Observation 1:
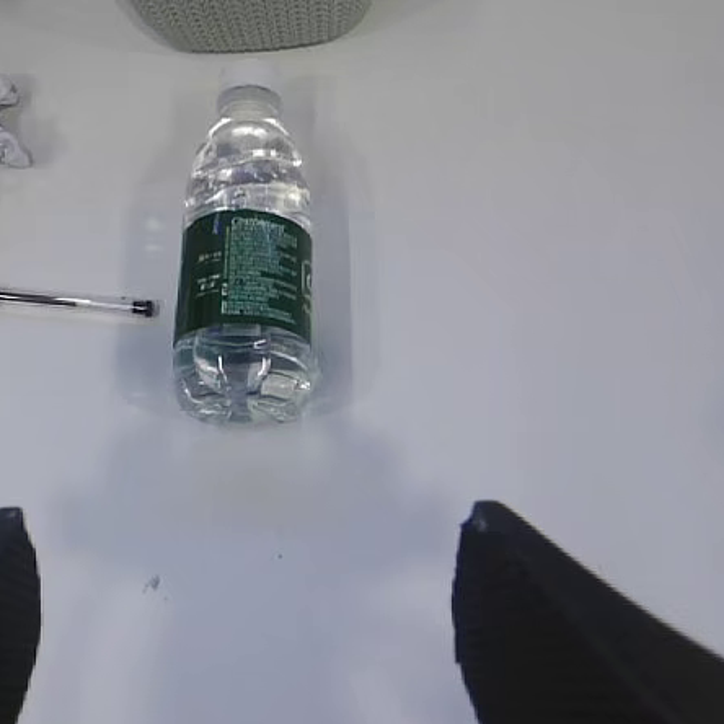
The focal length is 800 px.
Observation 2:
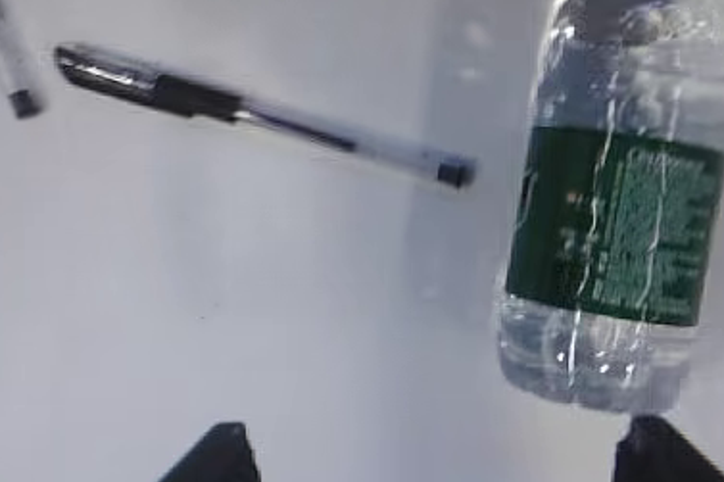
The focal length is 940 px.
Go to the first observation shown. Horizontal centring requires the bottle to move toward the right.
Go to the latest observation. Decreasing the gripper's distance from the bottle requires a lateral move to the right.
